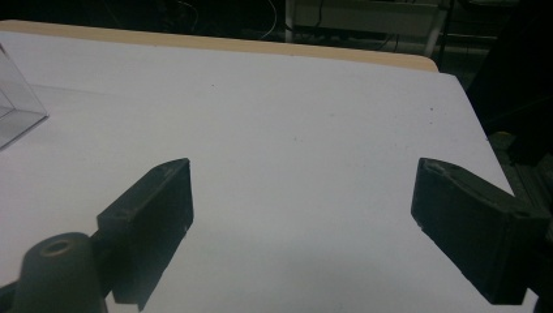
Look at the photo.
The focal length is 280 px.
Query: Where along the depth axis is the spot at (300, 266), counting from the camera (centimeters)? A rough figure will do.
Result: 17 cm
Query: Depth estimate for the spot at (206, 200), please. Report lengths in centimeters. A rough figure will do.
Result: 20 cm
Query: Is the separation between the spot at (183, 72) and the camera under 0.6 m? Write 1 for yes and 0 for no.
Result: 1
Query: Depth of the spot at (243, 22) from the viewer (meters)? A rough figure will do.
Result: 1.61 m
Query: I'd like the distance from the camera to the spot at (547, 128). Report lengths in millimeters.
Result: 917 mm
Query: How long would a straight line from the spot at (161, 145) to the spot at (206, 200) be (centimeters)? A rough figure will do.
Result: 8 cm
